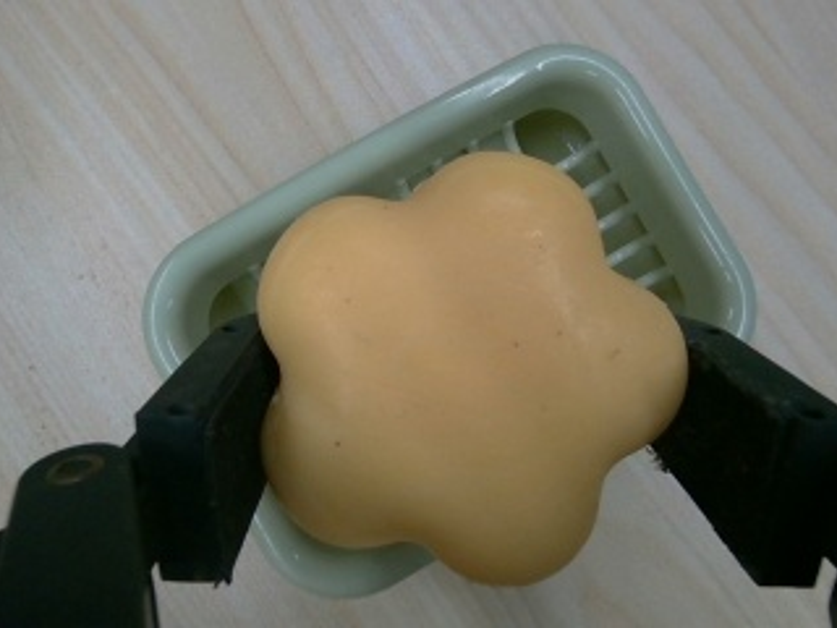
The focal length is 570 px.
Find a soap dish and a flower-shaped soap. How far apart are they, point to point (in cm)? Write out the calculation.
Soap dish: pixel (558, 108), depth ≈ 13.6 cm
Flower-shaped soap: pixel (479, 357), depth ≈ 7.4 cm
Difference across the image ≈ 6.1 cm
Depth difference = 13.6 − 7.4 = 6.2 cm
Distance = √(difference across the image² + depth difference²) = √(6.1² + 6.2²) = 8.7 cm
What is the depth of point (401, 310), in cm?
7.5
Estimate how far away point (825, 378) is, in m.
0.160
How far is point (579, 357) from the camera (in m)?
0.073
